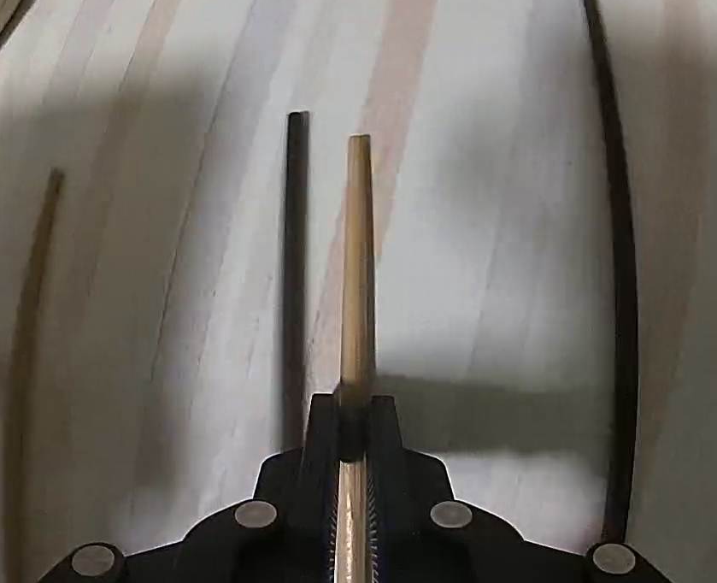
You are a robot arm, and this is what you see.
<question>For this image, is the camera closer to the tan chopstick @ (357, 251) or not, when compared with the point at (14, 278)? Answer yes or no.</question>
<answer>Yes.</answer>
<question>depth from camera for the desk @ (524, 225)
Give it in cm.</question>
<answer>About 12.4 cm.</answer>
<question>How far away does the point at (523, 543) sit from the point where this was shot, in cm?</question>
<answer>About 7.0 cm.</answer>
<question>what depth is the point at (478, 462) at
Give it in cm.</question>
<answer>About 12.2 cm.</answer>
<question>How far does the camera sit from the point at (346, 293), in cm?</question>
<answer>About 12.1 cm.</answer>
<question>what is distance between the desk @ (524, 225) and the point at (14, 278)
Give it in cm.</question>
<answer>About 16.0 cm.</answer>
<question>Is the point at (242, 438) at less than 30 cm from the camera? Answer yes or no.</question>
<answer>Yes.</answer>
